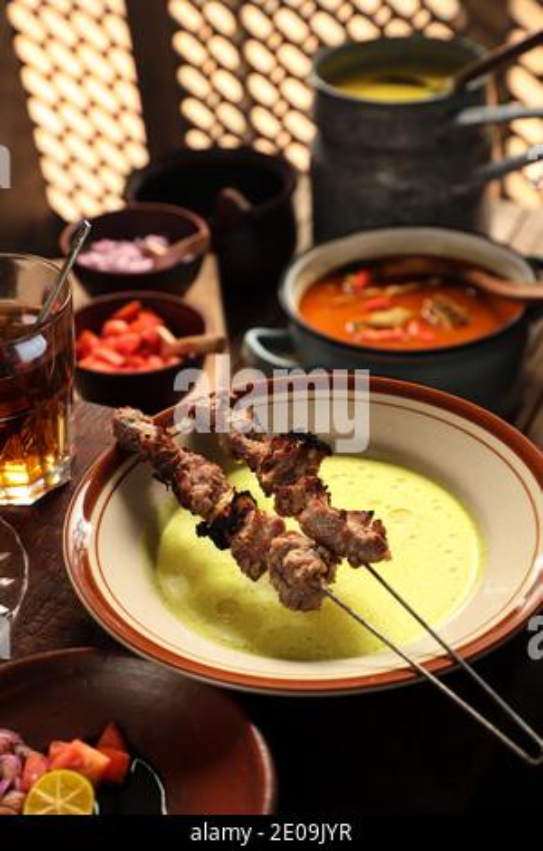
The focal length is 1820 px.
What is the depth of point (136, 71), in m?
1.565
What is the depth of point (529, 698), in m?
0.887
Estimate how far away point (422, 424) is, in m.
0.939
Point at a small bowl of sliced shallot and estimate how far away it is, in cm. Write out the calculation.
Pixel: (142, 250)
Opposite edges: (64, 254), (209, 241)
Span in the image = sqrt((209 - 64)**2 + (254 - 241)**2) = 146 px
Real span ~ 10.6 cm
Distance = focal length * real span / span in the image = 1820 * 10.6 / 146 = 132.1 cm
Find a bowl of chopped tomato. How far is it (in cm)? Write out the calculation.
Pixel: (133, 348)
Opposite edges: (87, 401), (176, 297)
Span in the image = sqrt((176 - 87)**2 + (401 - 297)**2) = 137 px
Real span ~ 8.9 cm
Distance = focal length * real span / span in the image = 1820 * 8.9 / 137 = 118.2 cm
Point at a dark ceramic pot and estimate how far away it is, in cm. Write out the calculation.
Pixel: (243, 232)
Opposite edges: (165, 156), (290, 258)
Span in the image = sqrt((290 - 165)**2 + (258 - 156)**2) = 161 px
Real span ~ 12.5 cm
Distance = focal length * real span / span in the image = 1820 * 12.5 / 161 = 141.3 cm
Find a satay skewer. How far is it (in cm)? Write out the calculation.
Pixel: (230, 515)
Opposite edges: (116, 413), (323, 596)
Span in the image = sqrt((323 - 116)**2 + (596 - 413)**2) = 276 px
Real span ~ 13.4 cm
Distance = focal length * real span / span in the image = 1820 * 13.4 / 276 = 88.4 cm
